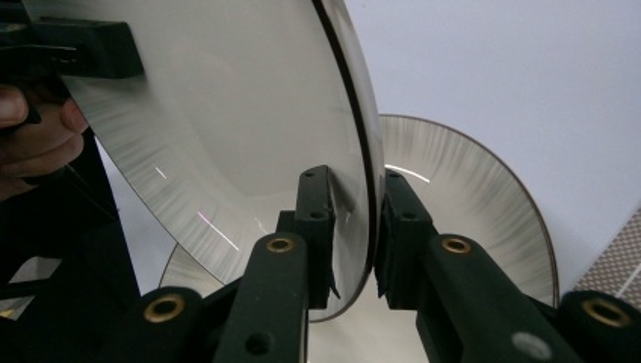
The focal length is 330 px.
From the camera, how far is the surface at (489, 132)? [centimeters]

20.7 centimeters or so.

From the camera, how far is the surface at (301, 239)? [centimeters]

7.1 centimeters or so.

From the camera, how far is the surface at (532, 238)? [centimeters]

12.0 centimeters or so.

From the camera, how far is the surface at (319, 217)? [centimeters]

7.8 centimeters or so.

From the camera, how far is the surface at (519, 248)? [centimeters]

12.5 centimeters or so.

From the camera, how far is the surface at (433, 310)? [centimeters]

6.8 centimeters or so.

